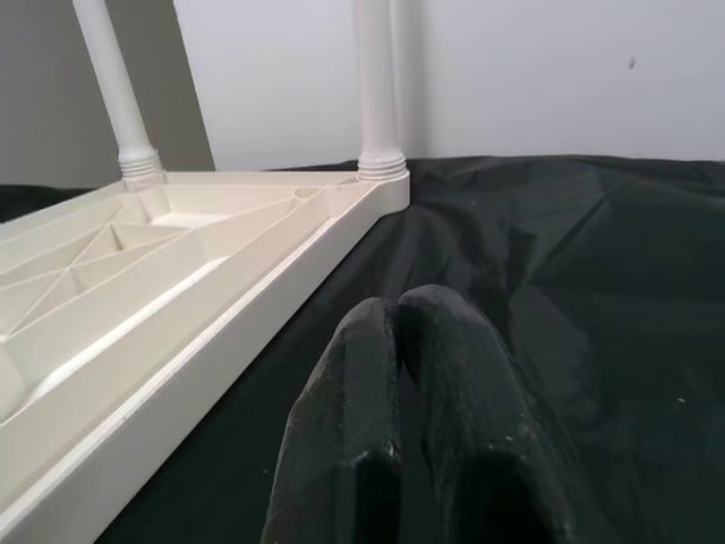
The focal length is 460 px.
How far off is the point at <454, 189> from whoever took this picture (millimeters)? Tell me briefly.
Relative to the camera, the point at <454, 189> sits at a depth of 489 mm.
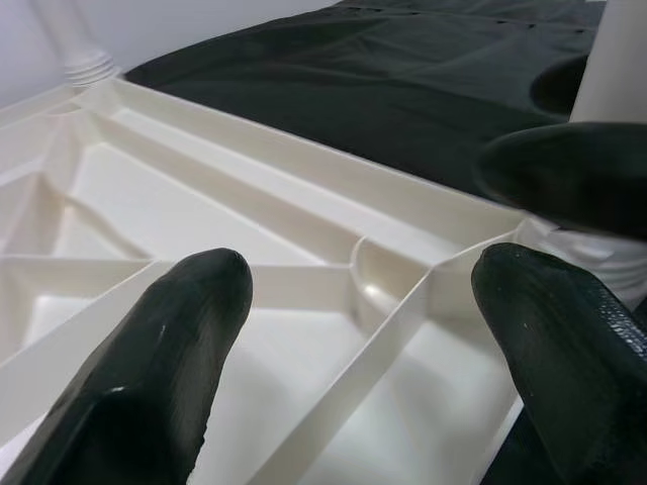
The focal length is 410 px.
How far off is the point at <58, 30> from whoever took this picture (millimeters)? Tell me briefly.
Relative to the camera, the point at <58, 30> sits at a depth of 372 mm.
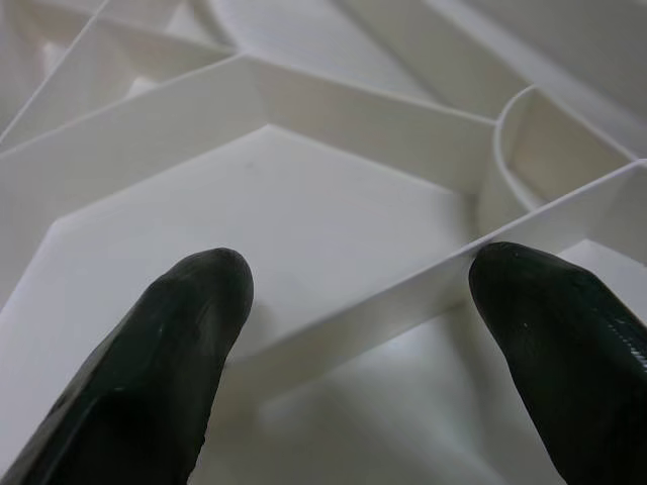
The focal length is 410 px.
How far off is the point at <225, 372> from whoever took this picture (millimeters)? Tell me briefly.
Relative to the camera, the point at <225, 372> sits at a depth of 91 mm.
